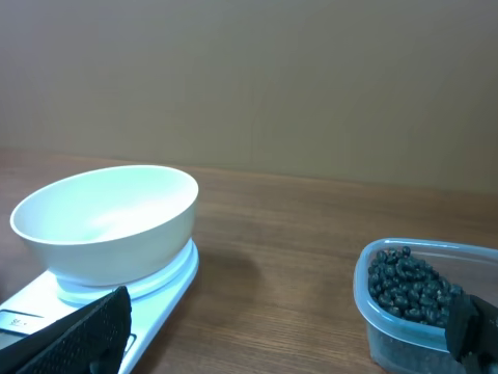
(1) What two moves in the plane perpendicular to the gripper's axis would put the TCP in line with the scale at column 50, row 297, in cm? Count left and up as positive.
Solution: [23.3, -15.6]
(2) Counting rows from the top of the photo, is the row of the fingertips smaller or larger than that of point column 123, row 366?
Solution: smaller
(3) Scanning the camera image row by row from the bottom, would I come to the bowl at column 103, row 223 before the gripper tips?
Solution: no
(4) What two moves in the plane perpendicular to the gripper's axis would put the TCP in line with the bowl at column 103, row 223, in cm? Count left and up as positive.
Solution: [22.5, -13.1]
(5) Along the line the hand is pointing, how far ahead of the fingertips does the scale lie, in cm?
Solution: 17.1
